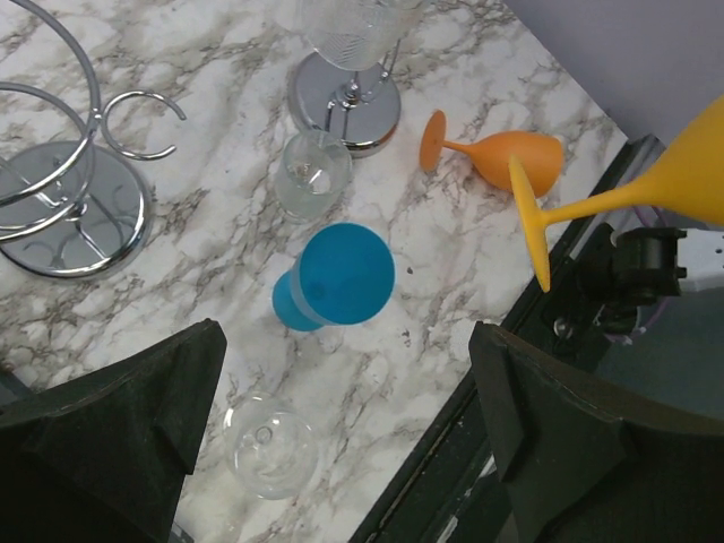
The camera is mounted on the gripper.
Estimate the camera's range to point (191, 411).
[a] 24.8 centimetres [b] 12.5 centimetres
[b]
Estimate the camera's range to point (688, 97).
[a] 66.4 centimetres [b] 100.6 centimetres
[a]
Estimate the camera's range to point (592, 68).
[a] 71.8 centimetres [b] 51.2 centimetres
[a]
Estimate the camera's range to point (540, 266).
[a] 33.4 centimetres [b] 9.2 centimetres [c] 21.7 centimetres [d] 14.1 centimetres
[c]
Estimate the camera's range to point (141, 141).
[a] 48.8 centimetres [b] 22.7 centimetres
[a]
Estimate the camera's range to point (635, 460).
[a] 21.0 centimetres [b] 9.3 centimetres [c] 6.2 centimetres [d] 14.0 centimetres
[c]
